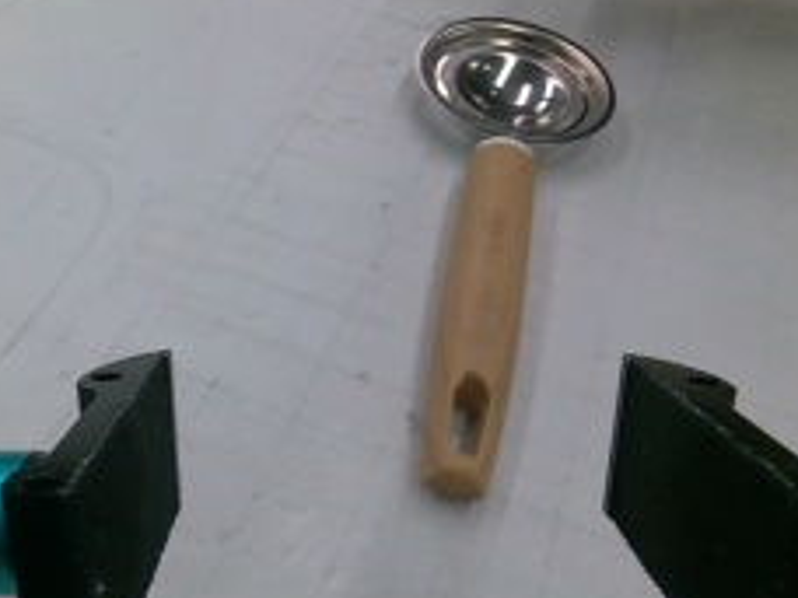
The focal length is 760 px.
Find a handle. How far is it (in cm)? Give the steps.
Position in the image: (477, 319)
Edges: (438, 311), (518, 323)
Span in pixels = sqrt((518 - 438)^2 + (323 - 311)^2) = 81 px
True span ≈ 2.2 cm
Depth = focal length * true span / span in pixels = 760 * 2.2 / 81 = 20.6 cm
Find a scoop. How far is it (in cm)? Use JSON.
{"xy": [519, 82], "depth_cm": 28.3}
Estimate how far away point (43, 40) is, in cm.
29.0
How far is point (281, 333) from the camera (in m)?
0.218
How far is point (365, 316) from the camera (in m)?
0.224
